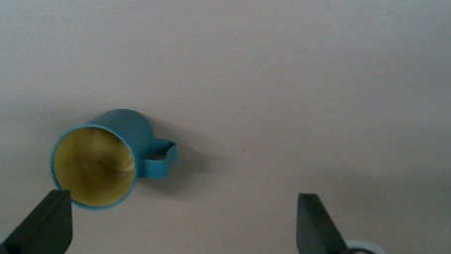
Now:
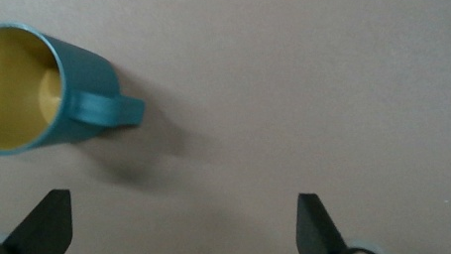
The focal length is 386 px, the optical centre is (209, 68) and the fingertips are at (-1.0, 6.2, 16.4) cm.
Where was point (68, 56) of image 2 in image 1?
[126, 133]
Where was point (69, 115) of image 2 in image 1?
[139, 176]
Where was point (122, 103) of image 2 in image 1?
[168, 159]
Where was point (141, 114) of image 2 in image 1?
[176, 153]
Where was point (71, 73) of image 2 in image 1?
[134, 148]
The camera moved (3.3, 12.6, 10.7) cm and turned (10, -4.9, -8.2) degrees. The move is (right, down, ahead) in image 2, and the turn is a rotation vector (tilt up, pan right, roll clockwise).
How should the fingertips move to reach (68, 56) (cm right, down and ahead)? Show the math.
Match in image 1: (126, 133)
Lens distortion: small
Without the rotation = (126, 133) rotated by (-10, 4.9, 8.2) degrees = (144, 193)
Disparity in y = 193 - 56 = 137 px
Pixels from centre = 193 - 68 = 125 px
Depth = (focal length * move down - pixels from centre * move ahead) / disparity = (386 * 12.6 - 125 * 10.7) / 137 = (4863.6 - 1337.5) / 137 = 3526.1 / 137 = 25.7 cm
Right of the camera = (x - centre x) * depth / focal length = (68 - 209) * 25.7 / 386 = -9.4 cm
Down from the camera = (y - centre y) * depth / focal length = (56 - 68) * 25.7 / 386 = -0.8 cm
From the fingertips = (right, down, depth) - fingertips = (-9.4, -0.8, 25.7) - (-1.0, 6.2, 16.4) = (-8.4, -7.0, 9.3) cm
Between the fingers? no
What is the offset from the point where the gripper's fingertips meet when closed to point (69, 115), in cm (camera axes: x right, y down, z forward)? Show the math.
Match in image 1: (139, 176)
Lens distortion: small
Without the rotation = (139, 176) rotated by (-10, 4.9, 8.2) degrees = (149, 241)
Disparity in y = 241 - 115 = 126 px
Pixels from centre = 241 - 68 = 173 px
Depth = (focal length * move down - pixels from centre * move ahead) / disparity = (386 * 12.6 - 173 * 10.7) / 126 = (4863.6 - 1851.1) / 126 = 3012.5 / 126 = 23.9 cm
Right of the camera = (x - centre x) * depth / focal length = (69 - 209) * 23.9 / 386 = -8.7 cm
Down from the camera = (y - centre y) * depth / focal length = (115 - 68) * 23.9 / 386 = 2.9 cm
From the fingertips = (right, down, depth) - fingertips = (-8.7, 2.9, 23.9) - (-1.0, 6.2, 16.4) = (-7.7, -3.3, 7.5) cm
Between the fingers? no
